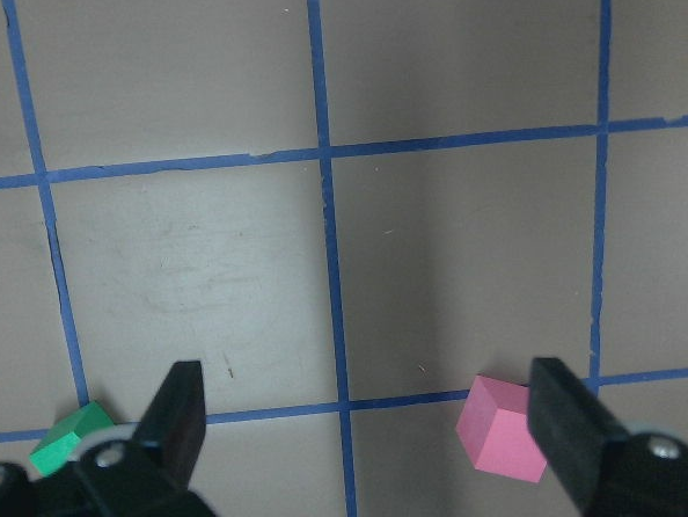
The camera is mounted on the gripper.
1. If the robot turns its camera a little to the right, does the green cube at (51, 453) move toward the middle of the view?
no
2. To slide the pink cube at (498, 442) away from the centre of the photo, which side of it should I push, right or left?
left
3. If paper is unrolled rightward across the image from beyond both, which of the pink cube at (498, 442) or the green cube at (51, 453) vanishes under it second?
the pink cube
